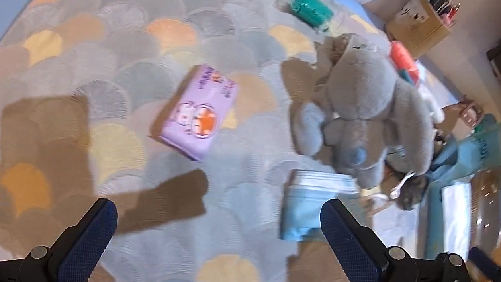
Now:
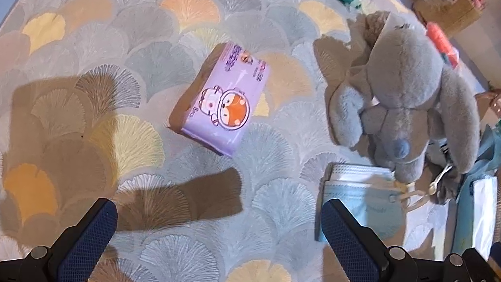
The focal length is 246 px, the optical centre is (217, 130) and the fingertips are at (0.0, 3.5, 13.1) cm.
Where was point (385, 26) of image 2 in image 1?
[347, 47]
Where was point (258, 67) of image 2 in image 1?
[227, 85]
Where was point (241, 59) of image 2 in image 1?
[212, 79]
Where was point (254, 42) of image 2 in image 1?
[226, 64]
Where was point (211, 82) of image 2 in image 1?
[186, 98]
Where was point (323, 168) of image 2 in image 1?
[285, 174]
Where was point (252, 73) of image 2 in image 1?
[222, 91]
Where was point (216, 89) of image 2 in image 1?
[190, 103]
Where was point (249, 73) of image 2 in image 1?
[219, 91]
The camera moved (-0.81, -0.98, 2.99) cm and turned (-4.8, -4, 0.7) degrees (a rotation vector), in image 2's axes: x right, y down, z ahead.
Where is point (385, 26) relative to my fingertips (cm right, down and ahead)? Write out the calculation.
Same point in image 1: (347, 47)
Lens distortion: too large to triangulate
Estimated depth: about 19.3 cm
Right of the camera: about 17.3 cm
Down from the camera: about -10.7 cm
Offset = (right, down, depth) - fingertips = (17.3, -10.7, 19.3) - (0.0, 3.5, 13.1) = (17.3, -14.2, 6.2) cm
Between the fingers? no
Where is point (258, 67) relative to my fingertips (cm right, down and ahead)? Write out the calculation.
Same point in image 1: (227, 85)
Lens distortion: too large to triangulate
Estimated depth: about 18.4 cm
Right of the camera: about 3.1 cm
Down from the camera: about -4.9 cm
Offset = (right, down, depth) - fingertips = (3.1, -4.9, 18.4) - (0.0, 3.5, 13.1) = (3.1, -8.4, 5.3) cm
Between the fingers? no
